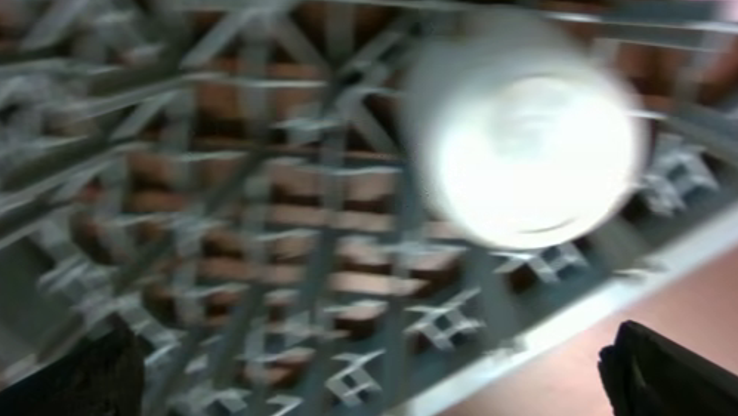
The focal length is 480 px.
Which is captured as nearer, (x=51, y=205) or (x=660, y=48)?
(x=660, y=48)

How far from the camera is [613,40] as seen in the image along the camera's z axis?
0.201 meters

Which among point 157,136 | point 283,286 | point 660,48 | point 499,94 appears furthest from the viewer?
point 283,286

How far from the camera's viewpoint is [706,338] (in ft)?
0.877

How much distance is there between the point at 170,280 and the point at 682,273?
0.268m

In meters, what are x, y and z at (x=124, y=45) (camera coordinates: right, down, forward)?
(-0.112, -0.074, 0.215)

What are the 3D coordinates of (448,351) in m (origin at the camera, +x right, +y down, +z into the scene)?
(0.044, 0.079, 0.268)

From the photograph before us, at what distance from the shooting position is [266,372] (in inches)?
11.69

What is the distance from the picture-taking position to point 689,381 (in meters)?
0.072

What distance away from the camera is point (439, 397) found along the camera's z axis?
0.263m

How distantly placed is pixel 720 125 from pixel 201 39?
21.5cm

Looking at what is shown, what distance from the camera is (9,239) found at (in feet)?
0.757

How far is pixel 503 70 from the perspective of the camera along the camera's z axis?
129 millimetres

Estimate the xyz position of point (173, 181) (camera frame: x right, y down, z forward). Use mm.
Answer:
(-103, -14, 251)

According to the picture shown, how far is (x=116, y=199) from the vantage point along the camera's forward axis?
0.810 ft

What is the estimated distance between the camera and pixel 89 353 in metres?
0.084

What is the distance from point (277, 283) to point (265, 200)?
0.169ft

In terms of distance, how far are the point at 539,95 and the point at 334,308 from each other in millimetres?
181

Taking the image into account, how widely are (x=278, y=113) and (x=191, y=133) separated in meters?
0.045

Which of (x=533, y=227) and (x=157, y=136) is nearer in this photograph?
(x=533, y=227)

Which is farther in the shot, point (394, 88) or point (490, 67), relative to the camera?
point (394, 88)

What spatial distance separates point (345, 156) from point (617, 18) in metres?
0.130

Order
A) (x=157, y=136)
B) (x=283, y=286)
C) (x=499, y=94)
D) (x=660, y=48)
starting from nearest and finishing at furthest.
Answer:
(x=499, y=94)
(x=660, y=48)
(x=157, y=136)
(x=283, y=286)
